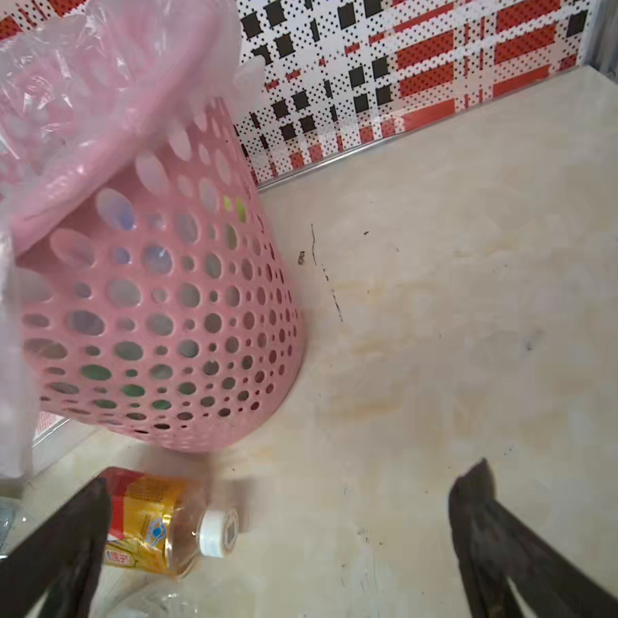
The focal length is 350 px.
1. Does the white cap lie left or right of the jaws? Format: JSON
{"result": "left"}
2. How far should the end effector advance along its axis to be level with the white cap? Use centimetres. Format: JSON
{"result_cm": 9.4}
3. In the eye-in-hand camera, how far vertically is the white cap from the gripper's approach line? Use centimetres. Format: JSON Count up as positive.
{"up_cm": -15.7}
